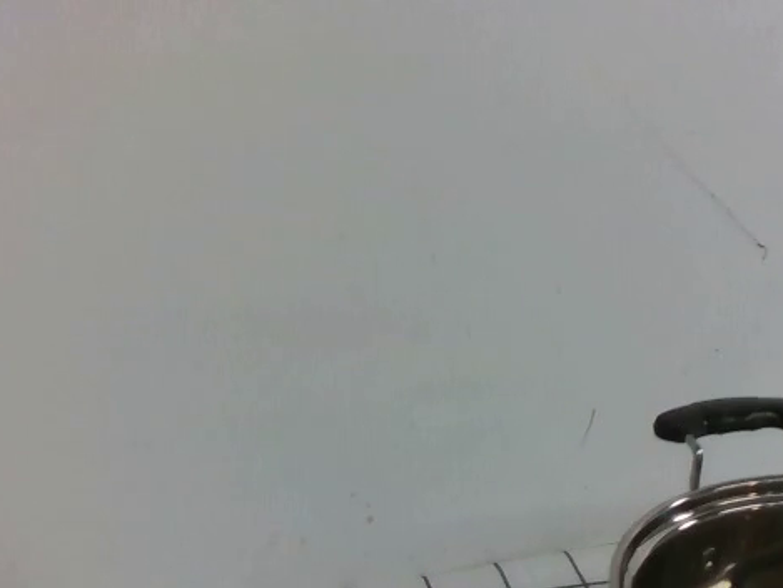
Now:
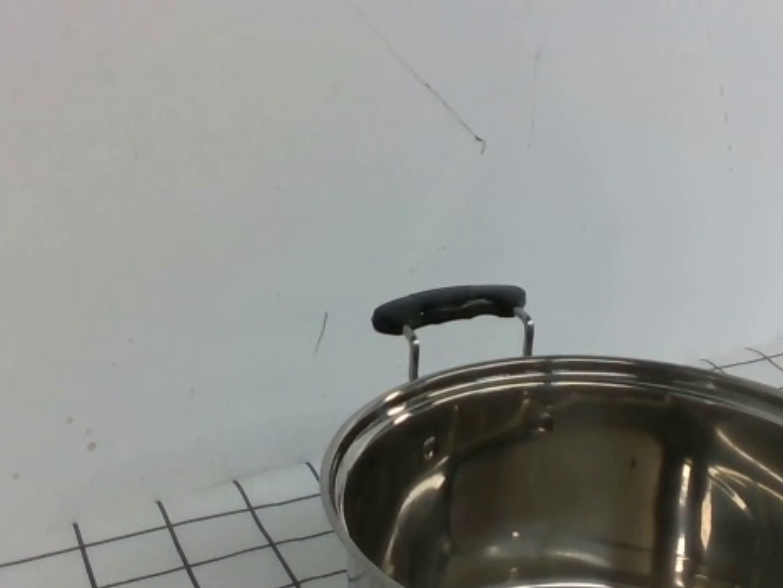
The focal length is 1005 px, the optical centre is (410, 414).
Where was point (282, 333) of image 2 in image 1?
[554, 425]
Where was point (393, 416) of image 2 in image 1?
[679, 522]
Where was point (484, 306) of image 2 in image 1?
[770, 419]
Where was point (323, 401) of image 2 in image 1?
[585, 493]
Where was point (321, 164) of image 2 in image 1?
[606, 267]
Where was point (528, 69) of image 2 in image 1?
out of view
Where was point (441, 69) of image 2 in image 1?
[733, 178]
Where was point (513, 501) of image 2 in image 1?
out of view
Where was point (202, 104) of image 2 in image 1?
[504, 211]
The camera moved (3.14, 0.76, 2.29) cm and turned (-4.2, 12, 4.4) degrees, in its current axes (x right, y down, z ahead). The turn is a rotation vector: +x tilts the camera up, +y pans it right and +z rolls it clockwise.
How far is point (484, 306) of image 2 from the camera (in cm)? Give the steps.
Same point in image 1: (770, 419)
Lens distortion: small
Corrected for the turn = (770, 419) rotated by (4.2, -12, -4.4) degrees = (543, 328)
Disparity in x = 543 − 484 = 59 px
Pixels from centre = 543 − 410 = 133 px
Depth = (focal length × move right − pixels from centre × move ahead) ÷ disparity = (1005 × 3.14 − 133 × 2.29) ÷ 59 = (3155.7 − 304.57) ÷ 59 = 2851.13 ÷ 59 = 48.3 cm
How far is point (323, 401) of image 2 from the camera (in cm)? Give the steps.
Same point in image 1: (585, 493)
Lens distortion: small
Corrected for the turn = (585, 493) rotated by (4.2, -12, -4.4) degrees = (375, 413)
Disparity in x = 375 − 323 = 52 px
Pixels from centre = 375 − 410 = -35 px
Depth = (focal length × move right − pixels from centre × move ahead) ÷ disparity = (1005 × 3.14 − (-35) × 2.29) ÷ 52 = (3155.7 − (-80.15)) ÷ 52 = 3235.85 ÷ 52 = 62.2 cm
